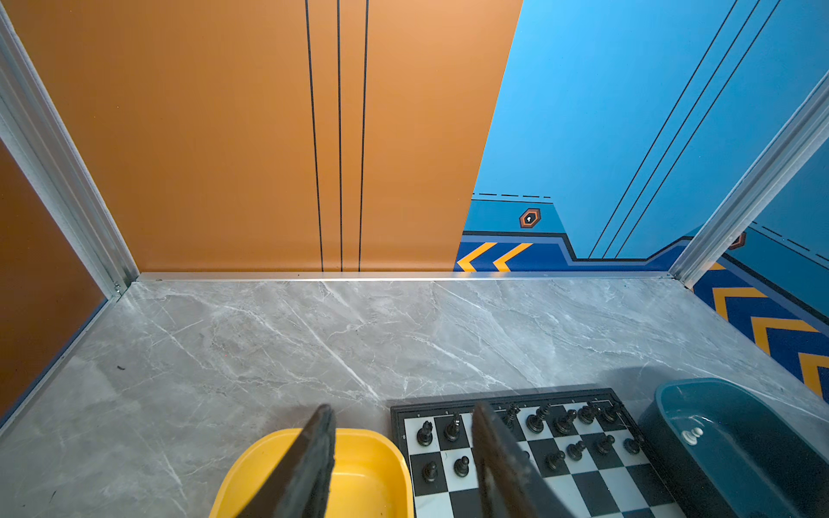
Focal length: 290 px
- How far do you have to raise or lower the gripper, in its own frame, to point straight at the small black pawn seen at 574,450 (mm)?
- You'd move 251 millimetres down.
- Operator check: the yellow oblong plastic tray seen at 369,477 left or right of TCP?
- I'd say left.
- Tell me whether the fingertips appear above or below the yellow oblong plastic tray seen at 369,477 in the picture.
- The fingertips appear above the yellow oblong plastic tray seen at 369,477 in the picture.
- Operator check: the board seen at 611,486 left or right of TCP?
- I'd say right.
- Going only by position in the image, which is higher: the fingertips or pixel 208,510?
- In the image, the fingertips appear higher than pixel 208,510.
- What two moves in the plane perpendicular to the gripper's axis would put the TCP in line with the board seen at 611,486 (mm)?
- Move the gripper 230 millimetres right and 268 millimetres down.
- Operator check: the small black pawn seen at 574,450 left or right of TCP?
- I'd say right.
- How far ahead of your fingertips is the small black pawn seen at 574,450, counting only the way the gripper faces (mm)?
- 140 millimetres forward.
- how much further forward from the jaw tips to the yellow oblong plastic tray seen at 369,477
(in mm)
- Approx. 116 millimetres.
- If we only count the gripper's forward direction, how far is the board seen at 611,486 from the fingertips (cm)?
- 11.3 centimetres along the approach axis.
